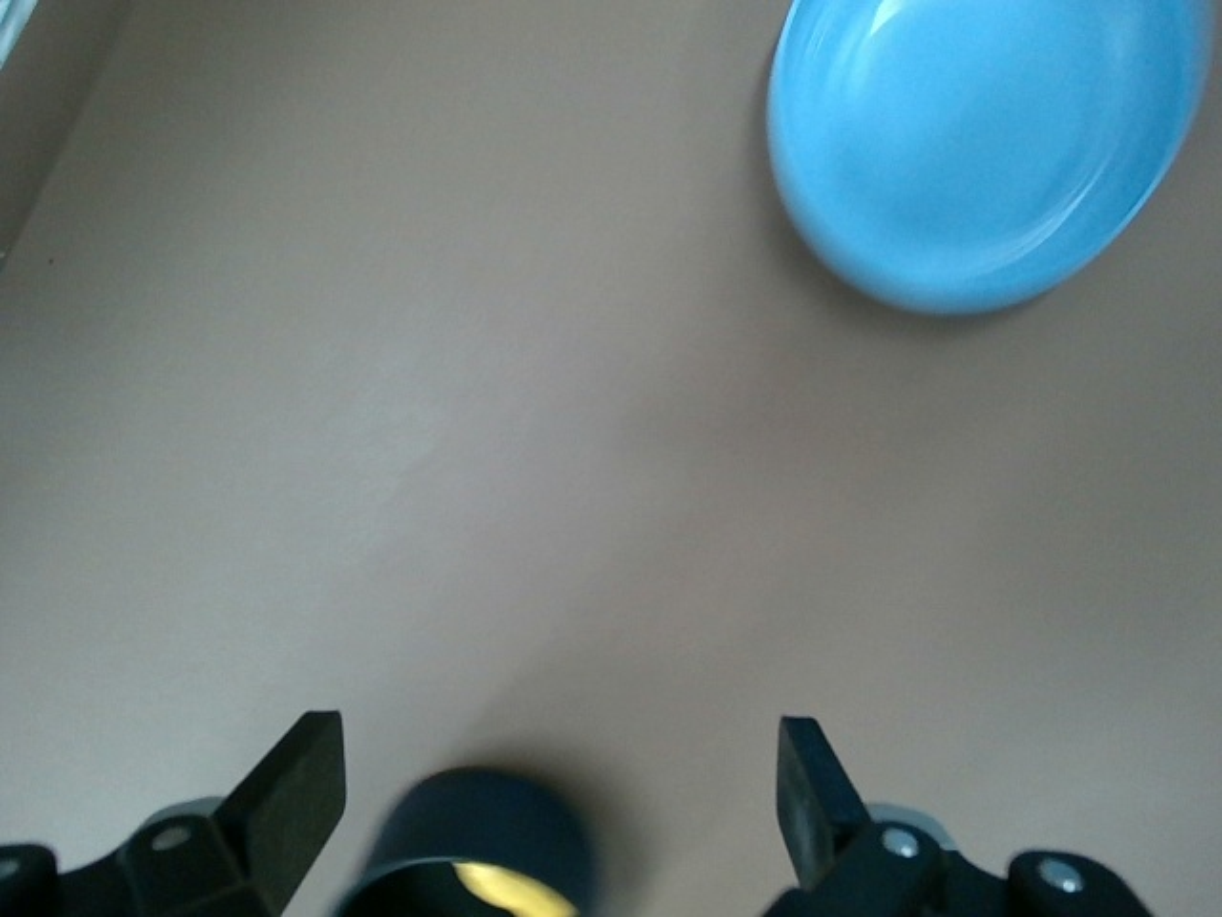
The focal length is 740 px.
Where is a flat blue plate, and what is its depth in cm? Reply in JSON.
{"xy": [984, 146], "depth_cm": 37.4}
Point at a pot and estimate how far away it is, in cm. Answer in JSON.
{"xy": [466, 822], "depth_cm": 43.7}
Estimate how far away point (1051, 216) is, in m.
0.38
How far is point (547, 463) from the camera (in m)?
0.44
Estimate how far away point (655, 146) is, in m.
0.39
